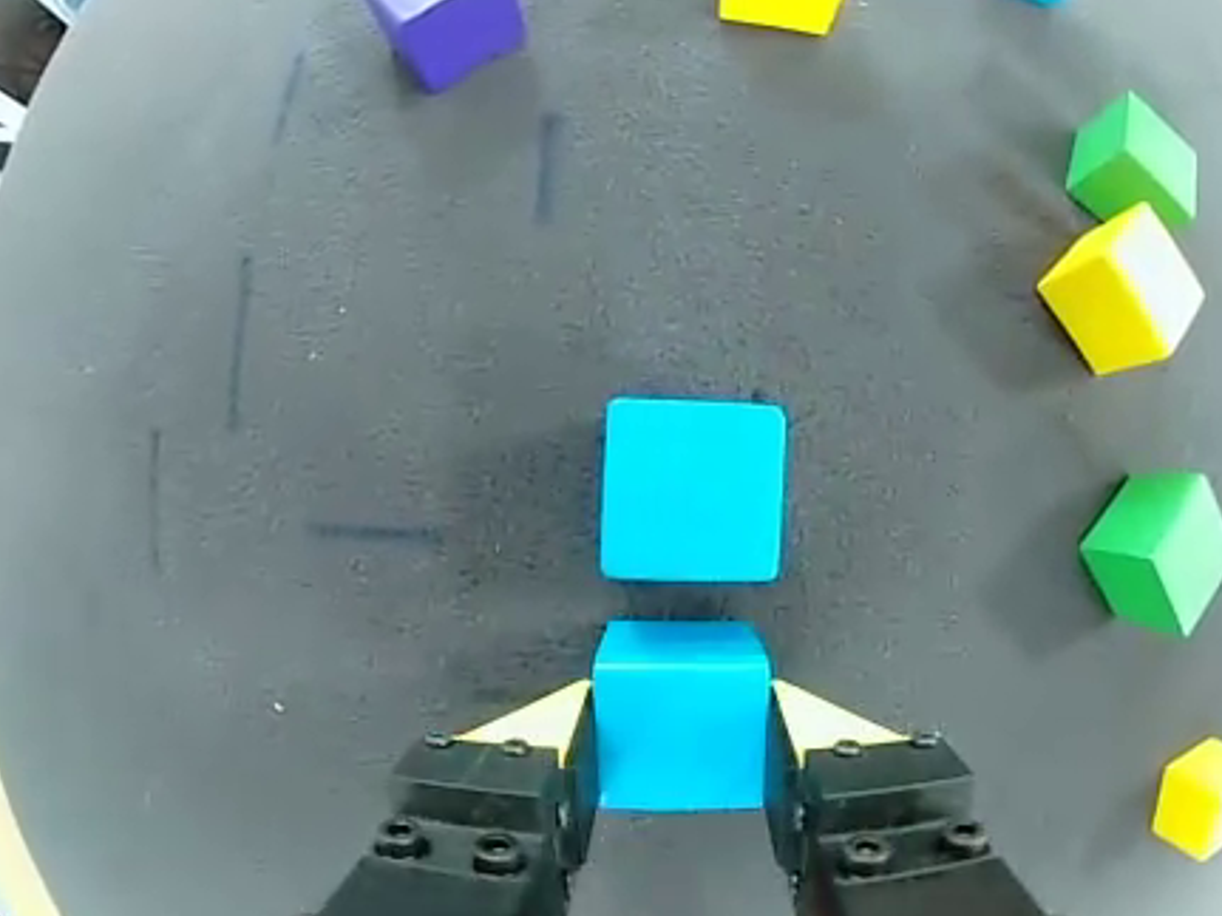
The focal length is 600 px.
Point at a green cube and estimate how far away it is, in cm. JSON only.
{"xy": [1158, 551], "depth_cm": 10.5}
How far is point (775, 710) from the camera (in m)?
0.10
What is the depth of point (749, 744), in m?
0.10
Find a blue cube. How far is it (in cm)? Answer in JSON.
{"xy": [693, 466], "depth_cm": 9.9}
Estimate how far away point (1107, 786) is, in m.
0.13
